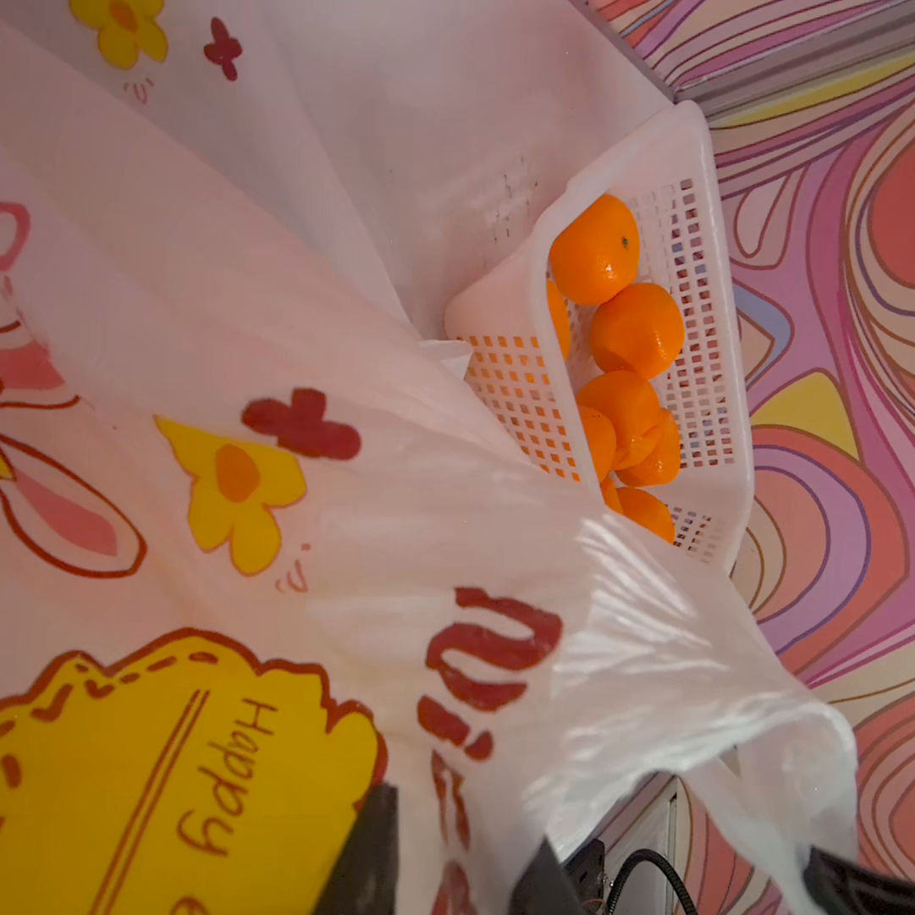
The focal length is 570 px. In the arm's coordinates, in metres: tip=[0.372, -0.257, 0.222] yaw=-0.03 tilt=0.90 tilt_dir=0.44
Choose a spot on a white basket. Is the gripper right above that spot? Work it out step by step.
White basket: at (538, 410)
Spot straight below the gripper: (444, 820)
Gap right in the image ≈ 0.221 m
Gap up in the image ≈ 0.073 m
Image right, in the arm's axes = (cos(yaw), sin(yaw)) = (cos(-0.03), sin(-0.03)) = (1.000, -0.030)
Image up, in the arm's axes = (-sin(yaw), cos(yaw)) = (0.030, 1.000)
Move = gap right × image right + gap up × image up = 0.221 × (1.000, -0.030) + 0.073 × (0.030, 1.000) = (0.223, 0.066) m
Target = tip + move = (0.372, -0.257) + (0.223, 0.066) = (0.595, -0.191) m
Length of the move = √(0.223² + 0.066²) = 0.233 m
Lined up (within 0.02 m)? 0.233 ≥ 0.02, so no
